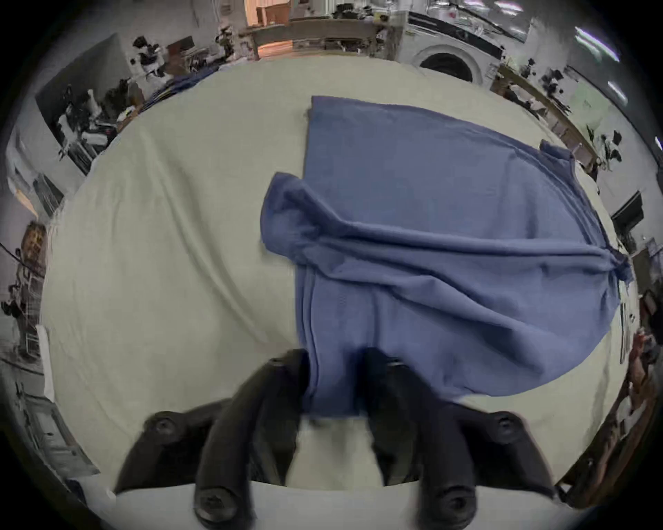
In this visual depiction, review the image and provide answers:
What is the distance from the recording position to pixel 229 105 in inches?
8.41
